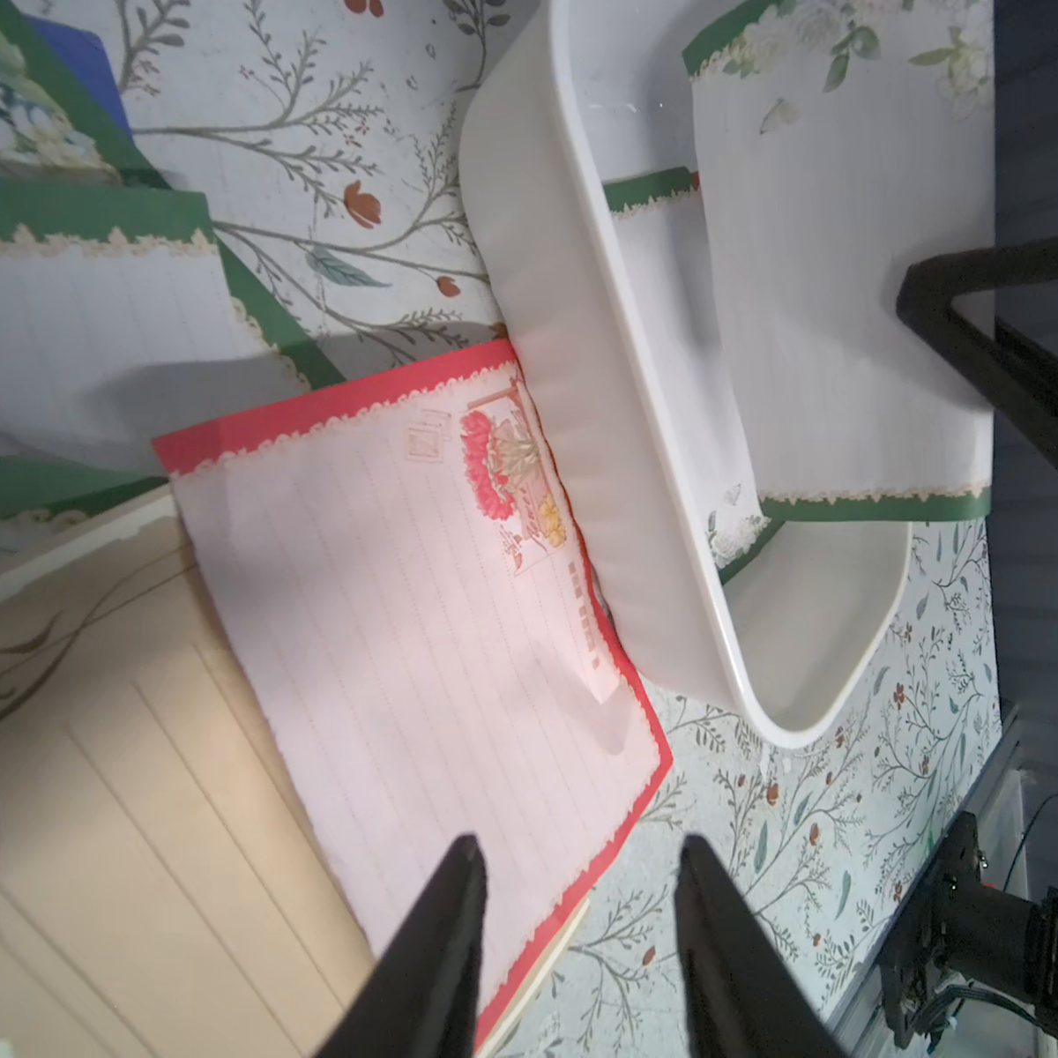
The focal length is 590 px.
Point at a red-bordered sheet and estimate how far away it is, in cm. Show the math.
Pixel: (439, 670)
Opposite edges: (328, 388), (548, 944)
Size in the image = sqrt((548 - 328)**2 + (944 - 388)**2) = 598 px
Actual size ~ 17.8 cm
Distance from the camera = focal length * actual size / size in the image = 590 * 17.8 / 598 = 17.6 cm
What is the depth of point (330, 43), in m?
0.166
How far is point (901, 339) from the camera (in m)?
0.195
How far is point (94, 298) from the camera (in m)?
0.122
